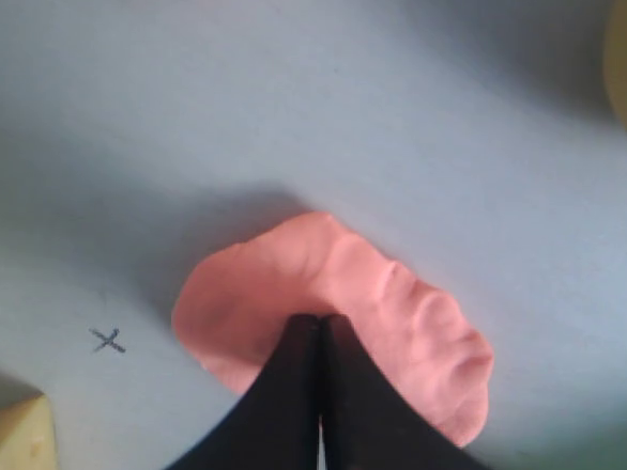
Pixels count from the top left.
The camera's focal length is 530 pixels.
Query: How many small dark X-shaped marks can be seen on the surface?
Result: Just one
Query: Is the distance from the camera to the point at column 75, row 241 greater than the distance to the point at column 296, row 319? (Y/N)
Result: Y.
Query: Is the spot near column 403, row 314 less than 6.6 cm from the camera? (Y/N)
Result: N.
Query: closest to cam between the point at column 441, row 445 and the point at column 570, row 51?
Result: The point at column 441, row 445.
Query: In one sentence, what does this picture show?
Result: A dark gripper is held over a soft-looking pinkish-orange item on a grey surface, with parts of yellow and green things at the edges.
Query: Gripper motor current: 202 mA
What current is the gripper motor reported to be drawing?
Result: 202 mA
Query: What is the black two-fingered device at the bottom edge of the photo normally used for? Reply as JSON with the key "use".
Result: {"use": "gripping and picking up objects"}
